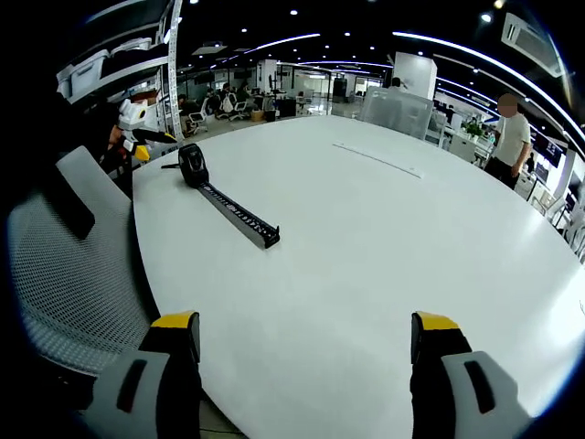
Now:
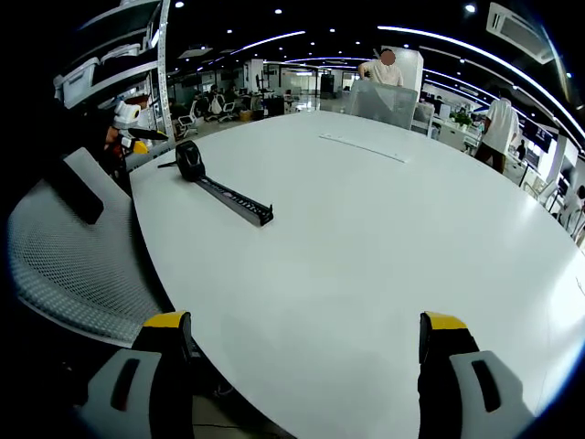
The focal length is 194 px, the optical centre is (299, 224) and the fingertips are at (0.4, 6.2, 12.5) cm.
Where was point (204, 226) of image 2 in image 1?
[203, 242]
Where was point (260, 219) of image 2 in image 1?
[265, 241]
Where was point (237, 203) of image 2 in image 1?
[240, 219]
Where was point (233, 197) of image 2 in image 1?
[237, 211]
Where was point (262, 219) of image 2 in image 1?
[267, 241]
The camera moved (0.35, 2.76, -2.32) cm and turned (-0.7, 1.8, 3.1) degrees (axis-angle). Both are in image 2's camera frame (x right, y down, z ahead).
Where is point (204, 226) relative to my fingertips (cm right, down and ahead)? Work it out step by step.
Same point in image 1: (203, 242)
Lens distortion: too large to triangulate
Depth: about 27.0 cm
Right of the camera: about -14.5 cm
Down from the camera: about 0.3 cm
Offset = (right, down, depth) - fingertips = (-14.5, 0.3, 27.0) - (0.4, 6.2, 12.5) = (-14.9, -5.9, 14.5) cm
Would closing now pinch that exact spot? no
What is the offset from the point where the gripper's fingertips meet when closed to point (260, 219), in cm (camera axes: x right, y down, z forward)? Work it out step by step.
Same point in image 1: (265, 241)
Lens distortion: small
Corrected for the turn = (265, 241) rotated by (0.7, -1.8, -3.1) degrees = (260, 241)
Parallax in y = 241 - 219 = 22 px
Pixels from centre = 241 - 224 = 17 px
Depth = (focal length * move down - pixels from centre * move ahead) / parallax = (194 * 2.76 - 17 * (-2.32)) / 22 = (535.44 - (-39.44)) / 22 = 574.88 / 22 = 26.1 cm
Right of the camera = (x - centre x) * depth / focal length = (260 - 299) * 26.1 / 194 = -5.2 cm
Down from the camera = (y - centre y) * depth / focal length = (219 - 224) * 26.1 / 194 = -0.7 cm
Offset = (right, down, depth) - fingertips = (-5.2, -0.7, 26.1) - (0.4, 6.2, 12.5) = (-5.6, -6.9, 13.6) cm
Would closing now pinch that exact spot? no
